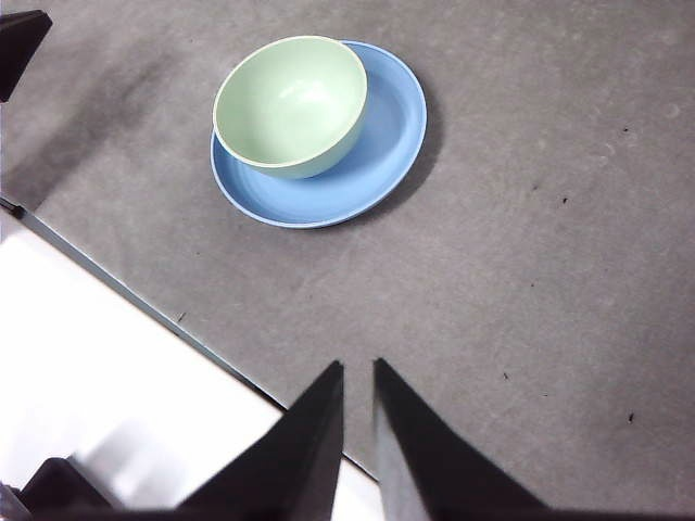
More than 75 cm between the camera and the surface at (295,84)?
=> no
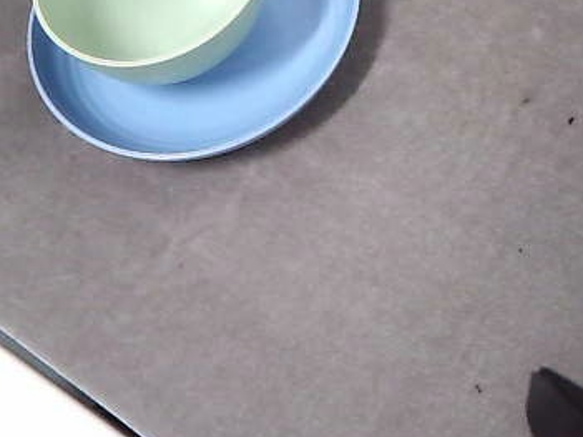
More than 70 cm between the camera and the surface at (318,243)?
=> no
